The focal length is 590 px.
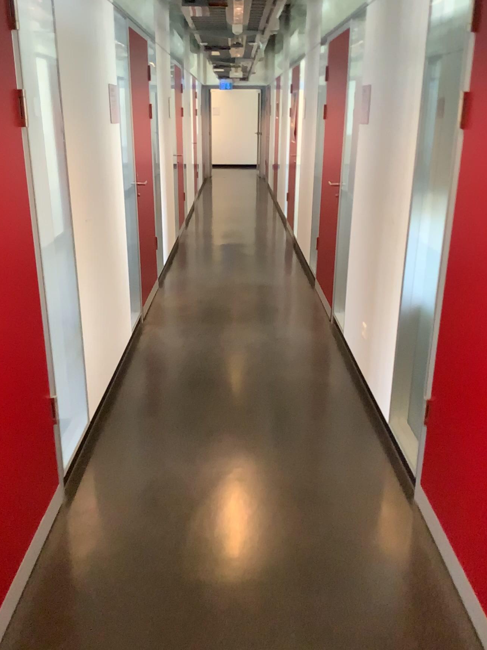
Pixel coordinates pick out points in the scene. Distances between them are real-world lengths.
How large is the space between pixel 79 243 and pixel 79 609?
61.3 inches

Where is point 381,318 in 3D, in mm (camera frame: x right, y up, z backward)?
(742, 34, -3204)

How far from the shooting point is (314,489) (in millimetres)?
2605

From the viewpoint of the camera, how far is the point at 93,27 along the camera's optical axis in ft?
9.85

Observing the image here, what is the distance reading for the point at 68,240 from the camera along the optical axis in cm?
259

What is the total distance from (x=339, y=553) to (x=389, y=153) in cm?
196

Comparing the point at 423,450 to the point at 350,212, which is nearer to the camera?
the point at 423,450

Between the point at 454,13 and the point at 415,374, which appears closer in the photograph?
the point at 454,13

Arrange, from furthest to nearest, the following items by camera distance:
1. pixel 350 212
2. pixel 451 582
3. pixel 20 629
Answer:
pixel 350 212 → pixel 451 582 → pixel 20 629

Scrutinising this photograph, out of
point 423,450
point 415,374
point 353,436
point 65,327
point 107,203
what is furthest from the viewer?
point 107,203

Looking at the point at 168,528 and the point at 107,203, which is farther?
the point at 107,203

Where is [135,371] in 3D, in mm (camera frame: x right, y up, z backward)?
(-692, -299, -3794)

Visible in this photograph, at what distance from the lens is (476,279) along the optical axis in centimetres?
198

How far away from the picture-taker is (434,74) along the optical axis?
243cm

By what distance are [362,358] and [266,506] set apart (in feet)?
4.58

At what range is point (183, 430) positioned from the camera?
3081 millimetres

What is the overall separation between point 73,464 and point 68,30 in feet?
6.24

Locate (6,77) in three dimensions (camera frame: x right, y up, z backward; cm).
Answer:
(-72, 75, -179)

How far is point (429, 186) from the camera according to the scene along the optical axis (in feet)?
8.35

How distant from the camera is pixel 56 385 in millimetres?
2478

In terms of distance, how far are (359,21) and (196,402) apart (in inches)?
99.8

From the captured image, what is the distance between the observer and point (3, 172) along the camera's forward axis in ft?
5.93

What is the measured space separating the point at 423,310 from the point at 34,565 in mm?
1911
